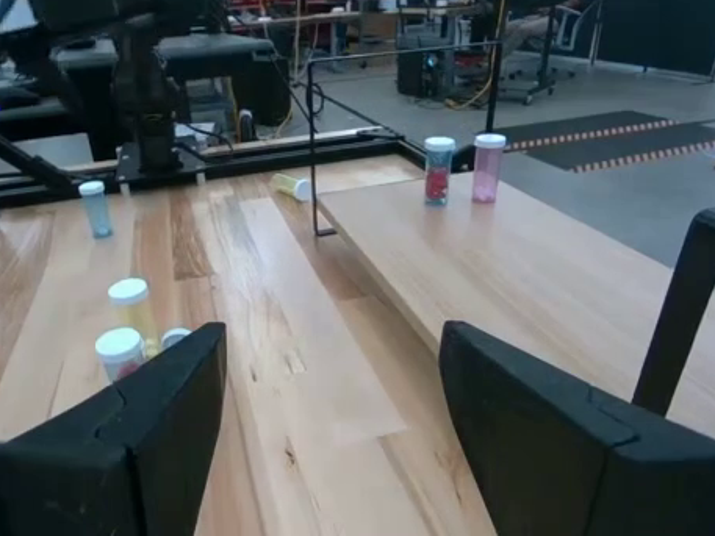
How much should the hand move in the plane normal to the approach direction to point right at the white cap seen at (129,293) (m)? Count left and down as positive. 0.122, 0.090
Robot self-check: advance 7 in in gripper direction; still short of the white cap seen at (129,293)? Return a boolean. true
